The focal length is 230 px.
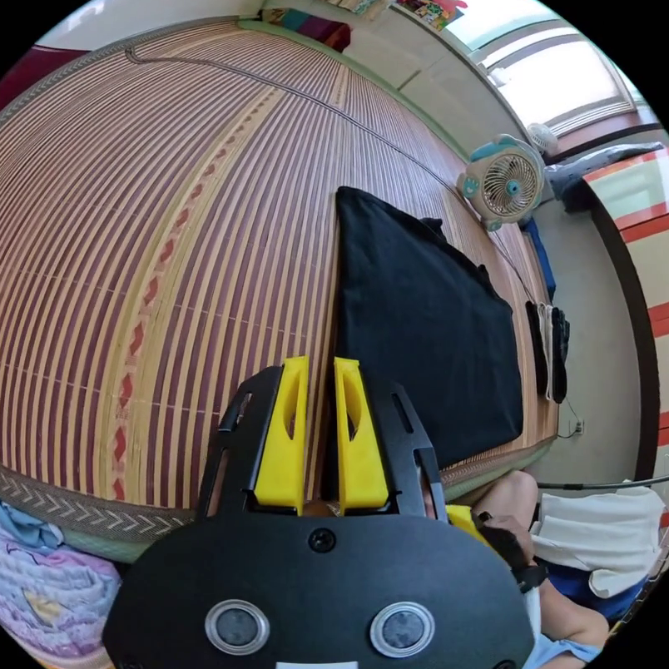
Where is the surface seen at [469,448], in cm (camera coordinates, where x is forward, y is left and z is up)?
(40.7, -28.7, -22.7)

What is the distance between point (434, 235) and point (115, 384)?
0.529 m

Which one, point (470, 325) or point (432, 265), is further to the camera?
point (470, 325)

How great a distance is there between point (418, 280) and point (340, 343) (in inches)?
7.72

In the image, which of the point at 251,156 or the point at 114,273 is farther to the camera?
the point at 251,156

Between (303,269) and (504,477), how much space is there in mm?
929

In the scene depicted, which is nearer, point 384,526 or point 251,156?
point 384,526

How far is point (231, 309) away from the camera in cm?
21.2

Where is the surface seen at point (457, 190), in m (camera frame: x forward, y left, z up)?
(0.747, -0.473, 0.557)

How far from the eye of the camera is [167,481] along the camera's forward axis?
0.456ft

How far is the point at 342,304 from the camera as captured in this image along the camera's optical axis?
274 millimetres

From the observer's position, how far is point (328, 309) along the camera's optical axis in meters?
0.279

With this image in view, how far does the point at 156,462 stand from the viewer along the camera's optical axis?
139mm

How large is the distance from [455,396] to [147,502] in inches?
18.27

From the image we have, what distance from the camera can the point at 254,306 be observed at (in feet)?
0.743

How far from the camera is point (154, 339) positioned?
166 millimetres

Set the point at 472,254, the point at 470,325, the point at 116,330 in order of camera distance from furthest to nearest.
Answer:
the point at 472,254, the point at 470,325, the point at 116,330

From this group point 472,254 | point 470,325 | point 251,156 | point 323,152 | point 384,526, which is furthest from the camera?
point 472,254

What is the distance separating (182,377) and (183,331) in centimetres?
4.1

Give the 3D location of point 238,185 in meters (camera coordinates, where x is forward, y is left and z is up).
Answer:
(0.252, 0.117, 0.194)

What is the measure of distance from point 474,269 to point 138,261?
0.632 m

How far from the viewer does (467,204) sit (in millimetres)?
770

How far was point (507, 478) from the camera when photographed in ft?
1.979
